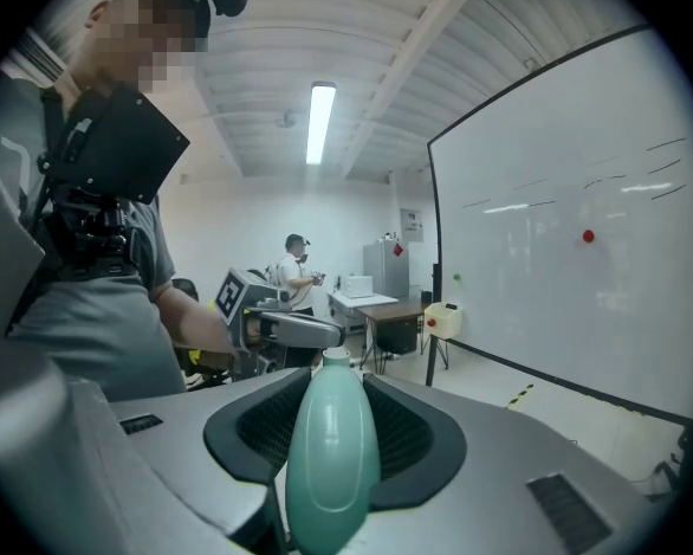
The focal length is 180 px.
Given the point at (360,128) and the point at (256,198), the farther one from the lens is the point at (256,198).
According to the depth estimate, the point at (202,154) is two hundred twenty-one centimetres from the camera.
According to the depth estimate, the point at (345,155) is two hundred eighty-six centimetres from the camera.
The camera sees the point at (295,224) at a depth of three hundred thirteen centimetres.
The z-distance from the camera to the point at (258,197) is two hundred ninety-five centimetres.
